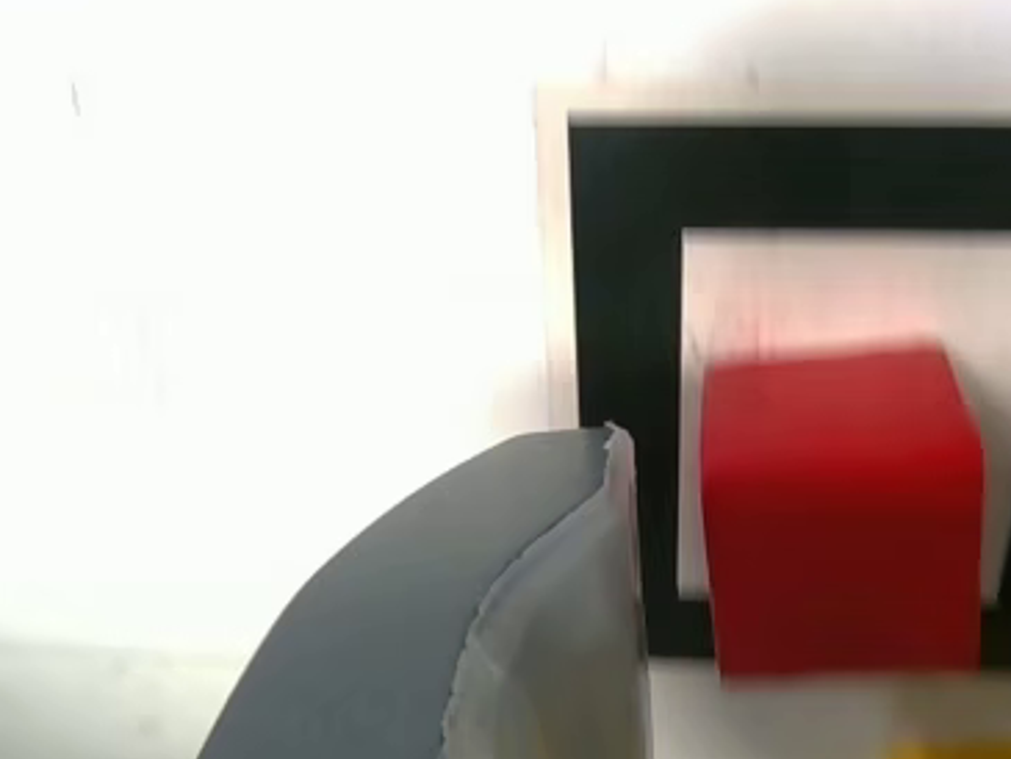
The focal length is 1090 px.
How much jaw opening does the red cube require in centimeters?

3.9 cm

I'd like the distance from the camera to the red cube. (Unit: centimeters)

15.0 cm

